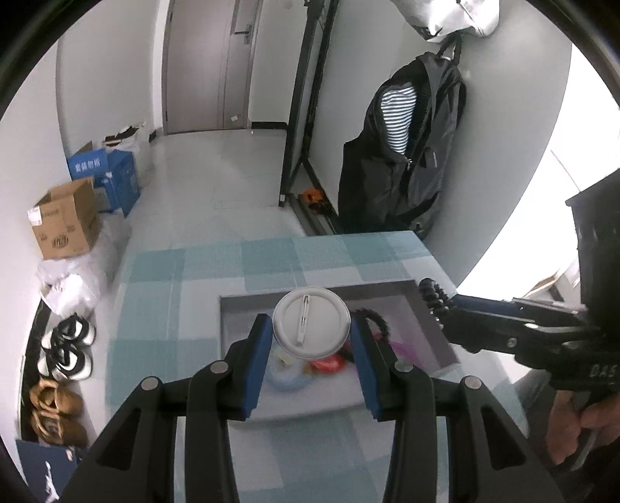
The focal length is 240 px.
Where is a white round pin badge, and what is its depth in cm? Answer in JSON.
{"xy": [311, 322], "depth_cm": 12.3}
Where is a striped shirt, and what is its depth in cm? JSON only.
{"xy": [398, 118], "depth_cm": 32.4}
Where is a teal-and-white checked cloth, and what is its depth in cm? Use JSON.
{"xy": [213, 271], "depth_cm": 26.7}
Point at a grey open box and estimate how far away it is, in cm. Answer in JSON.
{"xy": [430, 329], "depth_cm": 19.5}
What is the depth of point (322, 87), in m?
1.037
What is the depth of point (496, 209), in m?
0.316
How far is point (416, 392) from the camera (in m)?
0.062
